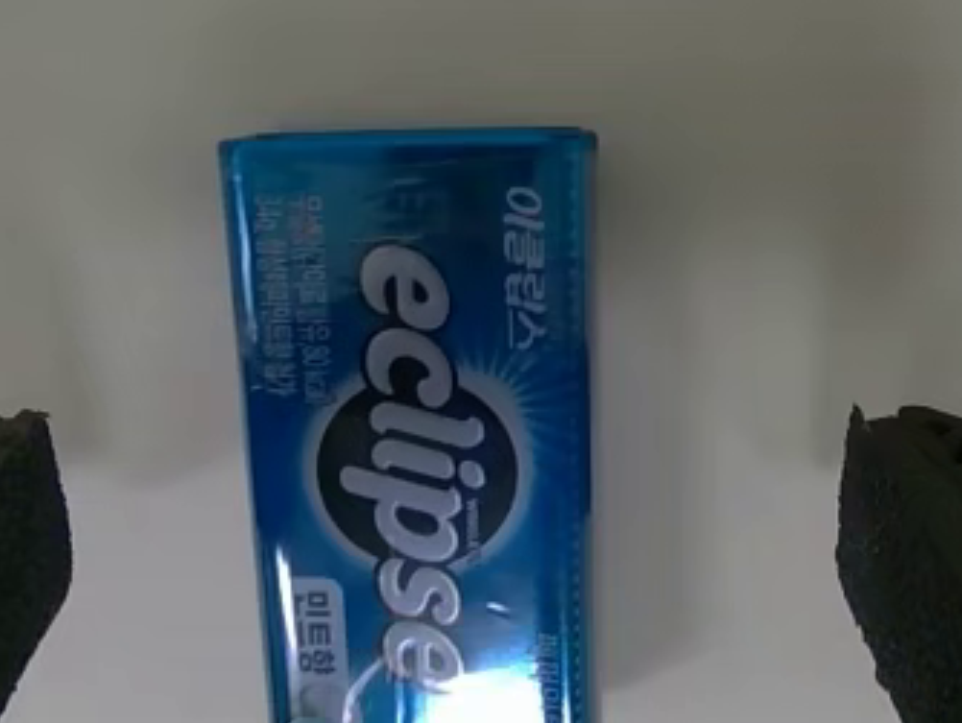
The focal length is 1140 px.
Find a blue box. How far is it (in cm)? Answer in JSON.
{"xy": [407, 263], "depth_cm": 11.6}
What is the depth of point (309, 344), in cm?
11.7
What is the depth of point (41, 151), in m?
0.14
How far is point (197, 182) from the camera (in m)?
0.14
